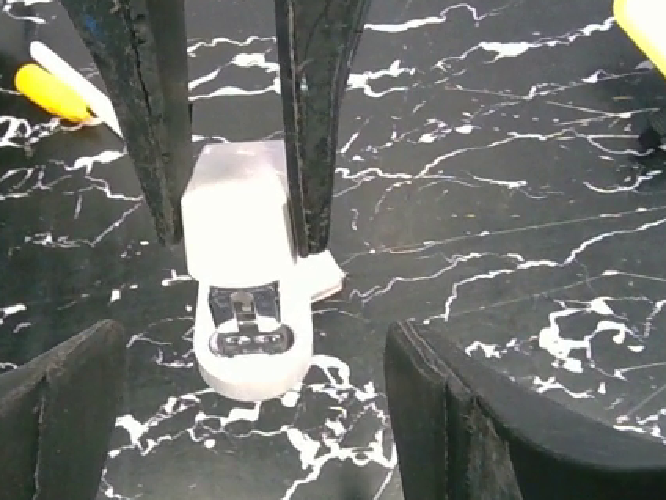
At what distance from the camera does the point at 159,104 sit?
10.1 cm

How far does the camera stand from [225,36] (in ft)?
1.363

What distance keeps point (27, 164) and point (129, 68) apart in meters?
0.325

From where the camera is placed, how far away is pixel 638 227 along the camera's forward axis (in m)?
0.327

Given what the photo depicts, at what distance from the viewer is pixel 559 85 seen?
374 millimetres

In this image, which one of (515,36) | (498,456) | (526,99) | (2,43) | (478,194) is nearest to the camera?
(498,456)

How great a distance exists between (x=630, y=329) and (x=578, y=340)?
2.5 centimetres

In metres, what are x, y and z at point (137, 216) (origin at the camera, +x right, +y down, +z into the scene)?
(-0.114, -0.020, 0.352)

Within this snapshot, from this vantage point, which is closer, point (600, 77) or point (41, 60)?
point (600, 77)

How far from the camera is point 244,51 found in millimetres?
408

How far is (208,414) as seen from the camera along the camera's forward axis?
0.294 m

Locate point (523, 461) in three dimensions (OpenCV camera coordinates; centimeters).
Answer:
(2.2, 2.4, 7.1)

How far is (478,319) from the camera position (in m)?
0.308

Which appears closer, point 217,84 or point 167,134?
point 167,134

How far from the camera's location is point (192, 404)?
29.7cm

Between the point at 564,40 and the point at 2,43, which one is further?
the point at 2,43

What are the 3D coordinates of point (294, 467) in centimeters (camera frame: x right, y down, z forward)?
(-1.8, 9.9, 28.0)

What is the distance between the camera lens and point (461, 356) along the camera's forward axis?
11.7 cm

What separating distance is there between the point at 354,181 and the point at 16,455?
28.4 centimetres

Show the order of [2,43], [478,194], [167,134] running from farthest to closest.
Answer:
[2,43]
[478,194]
[167,134]

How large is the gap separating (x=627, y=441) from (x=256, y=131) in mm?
324

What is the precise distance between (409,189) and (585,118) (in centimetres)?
11.0

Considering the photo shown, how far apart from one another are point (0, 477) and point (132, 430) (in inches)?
9.04
